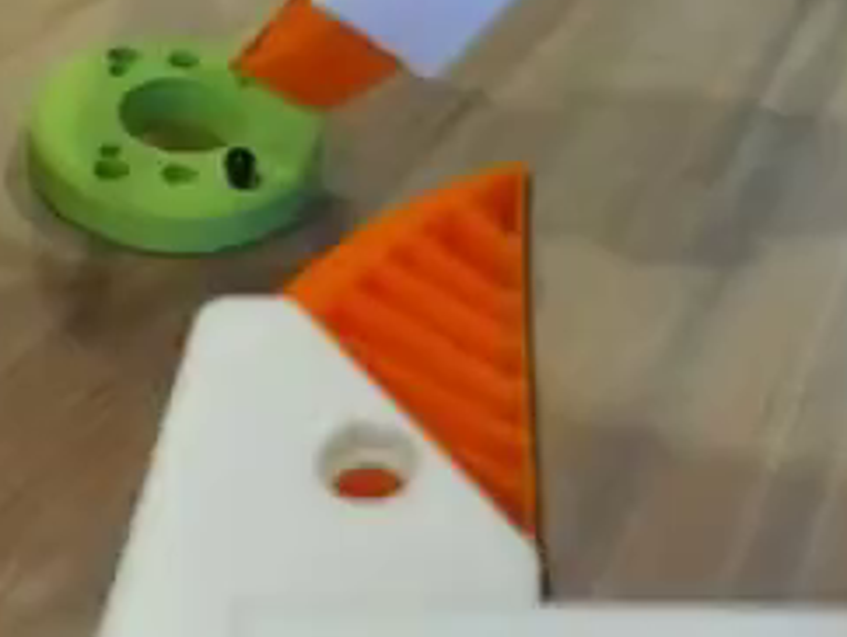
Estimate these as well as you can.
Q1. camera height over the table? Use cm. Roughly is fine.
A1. 27 cm

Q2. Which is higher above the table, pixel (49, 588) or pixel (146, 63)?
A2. Pixel (146, 63)

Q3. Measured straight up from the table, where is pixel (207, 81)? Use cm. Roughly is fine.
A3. 2 cm

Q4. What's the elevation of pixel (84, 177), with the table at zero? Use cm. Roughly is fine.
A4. 2 cm

